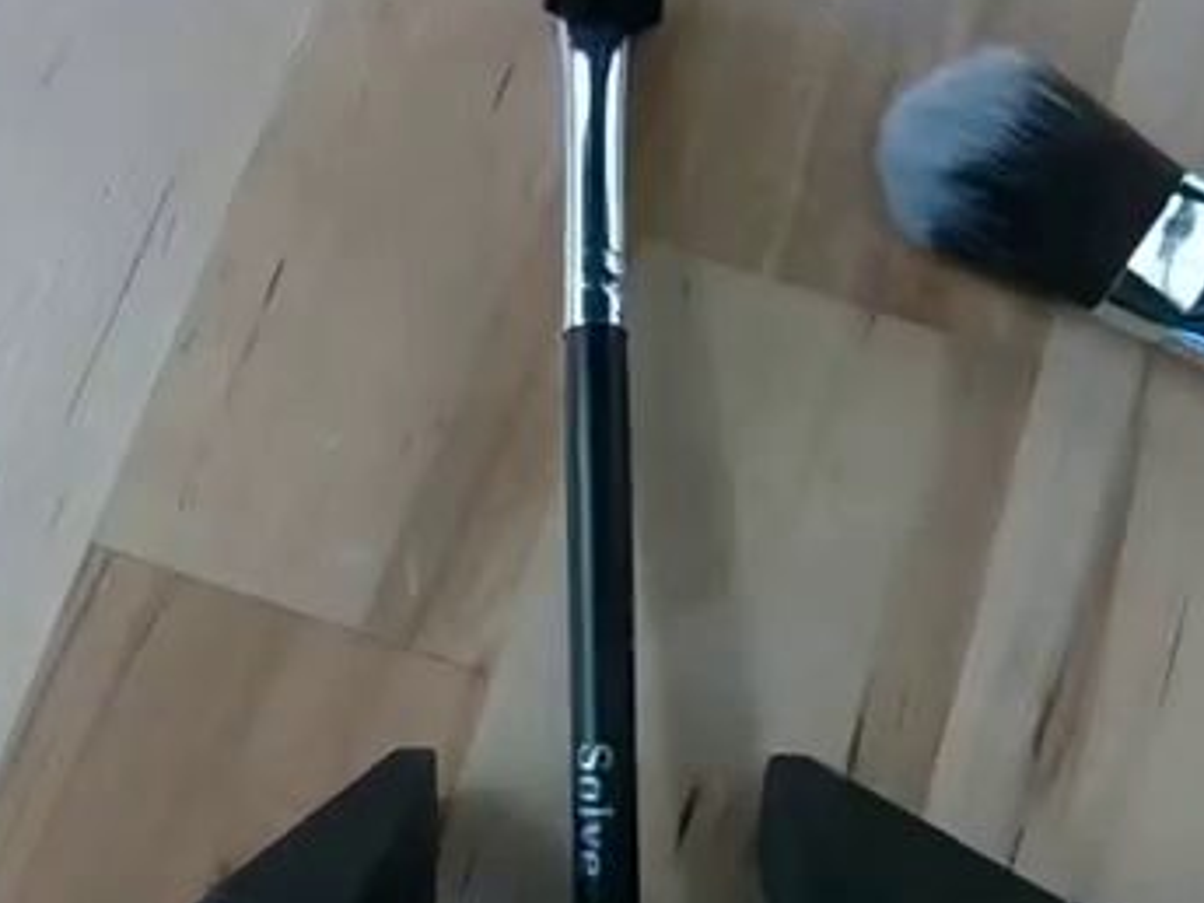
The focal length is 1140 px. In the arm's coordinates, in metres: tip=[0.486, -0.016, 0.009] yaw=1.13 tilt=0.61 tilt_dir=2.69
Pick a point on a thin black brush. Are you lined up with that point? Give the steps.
Thin black brush: pixel (600, 505)
Going straight down, the gripper lands at: (623, 817)
Error right in the picture ≈ -0.002 m
Error up in the picture ≈ 0.029 m
Picture right, in the arm's axes = (cos(yaw), sin(yaw)) = (cos(1.13), sin(1.13)) = (0.427, 0.904)
Picture up, in the arm's axes = (-sin(yaw), cos(yaw)) = (-0.904, 0.427)
Move = error right · picture right + error up · picture up = -0.002 · (0.427, 0.904) + 0.029 · (-0.904, 0.427) = (-0.027, 0.011) m
Target = tip + move = (0.486, -0.016) + (-0.027, 0.011) = (0.459, -0.005) m
Distance to move = √((-0.027)² + 0.011²) = 0.029 m
Lined up (within 0.02 m)? 0.029 ≥ 0.02, so no
